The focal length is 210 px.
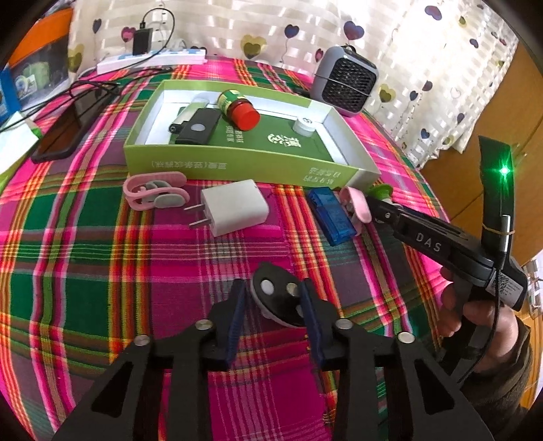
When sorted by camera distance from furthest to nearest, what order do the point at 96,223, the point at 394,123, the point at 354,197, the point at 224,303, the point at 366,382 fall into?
the point at 394,123 > the point at 354,197 > the point at 96,223 > the point at 224,303 > the point at 366,382

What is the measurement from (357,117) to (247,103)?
1.032 feet

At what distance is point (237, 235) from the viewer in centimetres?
14.7

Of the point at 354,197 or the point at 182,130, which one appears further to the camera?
the point at 354,197

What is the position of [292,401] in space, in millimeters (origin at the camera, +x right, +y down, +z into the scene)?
(13, 105, 96)

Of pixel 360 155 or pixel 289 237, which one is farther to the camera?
pixel 360 155

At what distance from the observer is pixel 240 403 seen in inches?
3.49

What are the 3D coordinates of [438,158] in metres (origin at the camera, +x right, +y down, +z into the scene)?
(0.813, -0.350, 0.727)

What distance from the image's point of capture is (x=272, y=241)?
0.153m

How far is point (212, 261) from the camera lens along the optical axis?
131mm

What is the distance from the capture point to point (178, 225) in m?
0.136

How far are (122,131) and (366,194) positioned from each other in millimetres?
284

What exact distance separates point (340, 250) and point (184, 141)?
15.9 cm

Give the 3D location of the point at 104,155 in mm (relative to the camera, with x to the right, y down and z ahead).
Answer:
(-158, -71, 142)

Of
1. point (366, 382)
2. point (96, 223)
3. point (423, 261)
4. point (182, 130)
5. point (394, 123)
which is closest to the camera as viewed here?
point (366, 382)

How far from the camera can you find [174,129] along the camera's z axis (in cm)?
17.7

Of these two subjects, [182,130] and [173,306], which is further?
[182,130]

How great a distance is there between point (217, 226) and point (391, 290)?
0.160m

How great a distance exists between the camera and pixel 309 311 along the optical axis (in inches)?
3.53

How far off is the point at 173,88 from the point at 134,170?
0.144 metres

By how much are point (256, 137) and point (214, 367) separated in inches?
8.40

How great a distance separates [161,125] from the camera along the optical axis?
0.597 ft

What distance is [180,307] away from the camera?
0.109 meters
